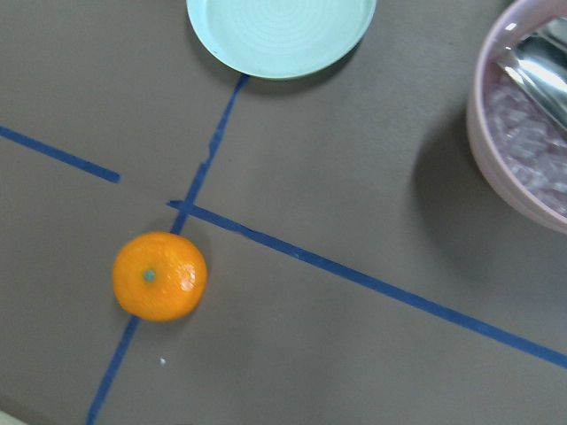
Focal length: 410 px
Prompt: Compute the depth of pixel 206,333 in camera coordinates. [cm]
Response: Estimated at 36.0 centimetres.

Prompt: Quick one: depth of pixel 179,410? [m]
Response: Its depth is about 0.350 metres.

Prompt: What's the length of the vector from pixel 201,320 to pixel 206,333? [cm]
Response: Just about 1.2 centimetres.

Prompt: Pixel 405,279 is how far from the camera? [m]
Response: About 0.357 metres.

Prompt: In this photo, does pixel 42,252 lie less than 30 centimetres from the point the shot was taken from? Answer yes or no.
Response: No

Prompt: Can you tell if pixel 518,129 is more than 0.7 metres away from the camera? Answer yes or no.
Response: No

